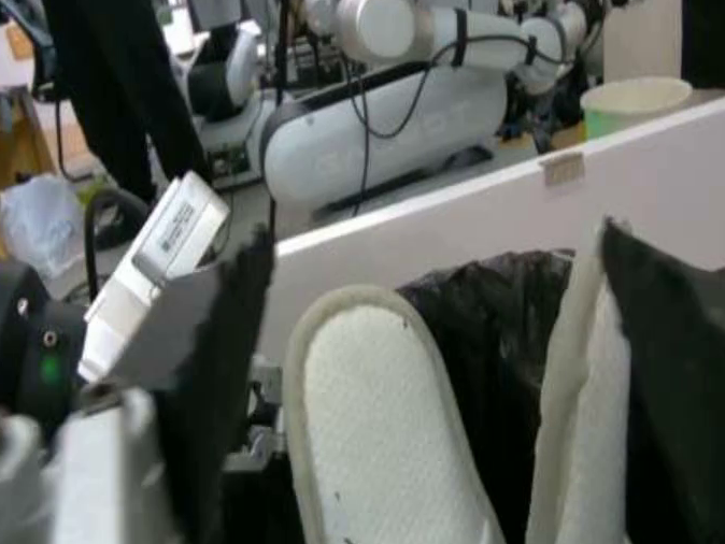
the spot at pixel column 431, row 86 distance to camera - 104 centimetres
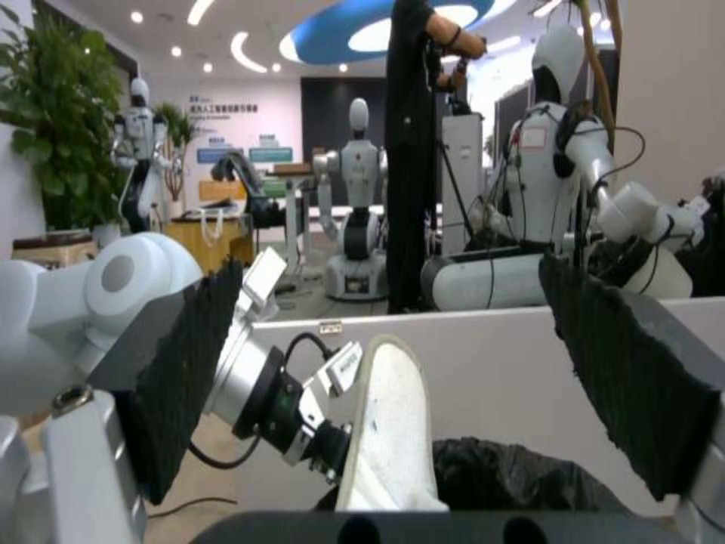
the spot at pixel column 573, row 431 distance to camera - 83 centimetres
